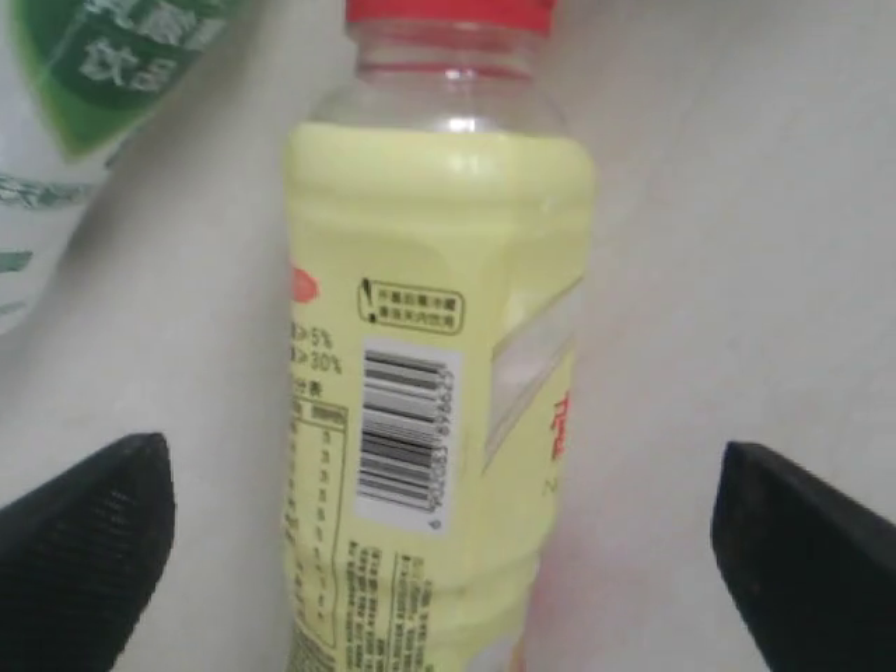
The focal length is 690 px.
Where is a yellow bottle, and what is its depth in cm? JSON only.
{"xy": [440, 189], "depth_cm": 11.3}
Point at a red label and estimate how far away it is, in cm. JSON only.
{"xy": [305, 290], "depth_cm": 12.7}
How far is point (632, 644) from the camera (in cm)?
19.3
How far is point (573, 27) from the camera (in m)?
0.16
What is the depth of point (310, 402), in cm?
13.2
